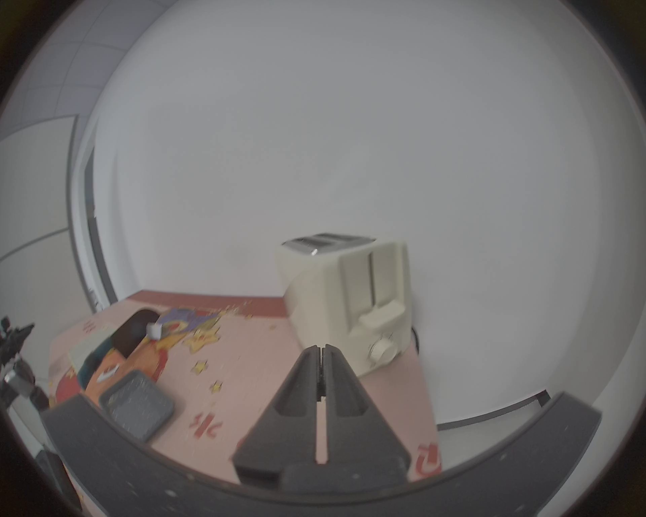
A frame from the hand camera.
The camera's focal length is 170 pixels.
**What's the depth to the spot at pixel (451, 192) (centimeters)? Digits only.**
29.5

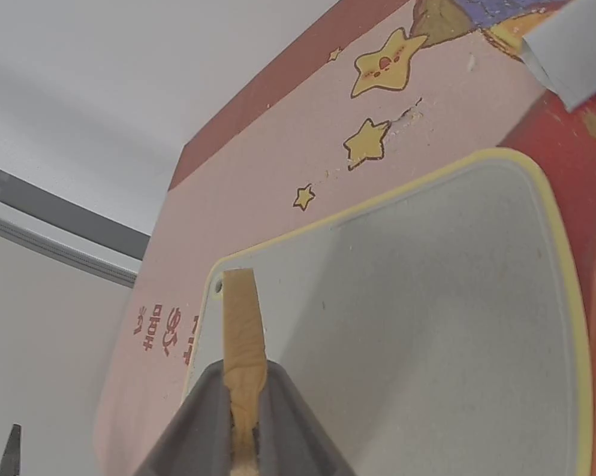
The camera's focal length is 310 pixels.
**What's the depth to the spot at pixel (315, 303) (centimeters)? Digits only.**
16.9

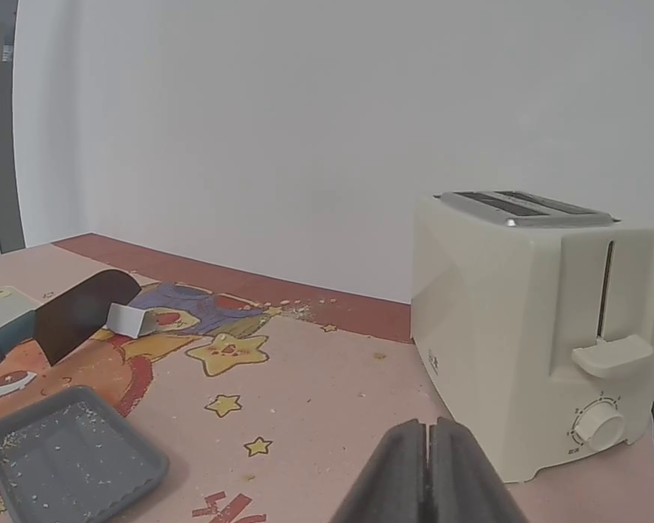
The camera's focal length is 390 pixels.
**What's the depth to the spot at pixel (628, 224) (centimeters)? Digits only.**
18.1

